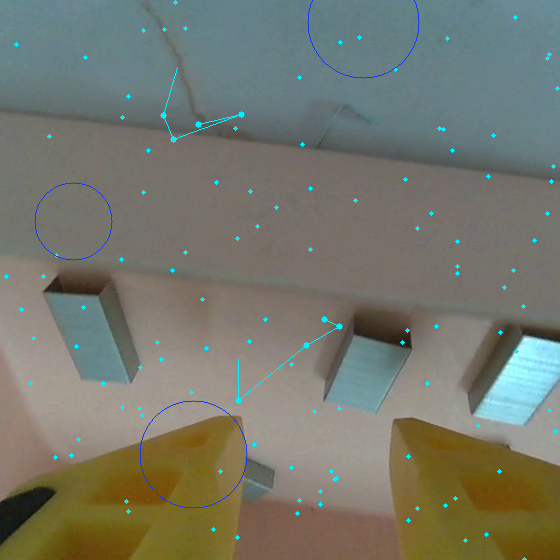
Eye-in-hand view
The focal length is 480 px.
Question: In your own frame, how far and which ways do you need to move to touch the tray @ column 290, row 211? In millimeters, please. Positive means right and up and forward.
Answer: (-4, 50, -8)

